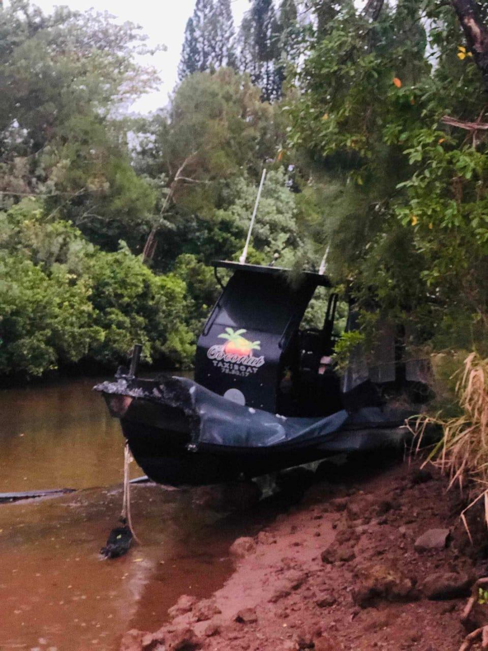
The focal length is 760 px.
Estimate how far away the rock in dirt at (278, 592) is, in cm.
481.2
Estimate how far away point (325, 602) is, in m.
4.520
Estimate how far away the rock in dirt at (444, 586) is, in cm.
418.0
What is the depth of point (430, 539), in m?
4.898
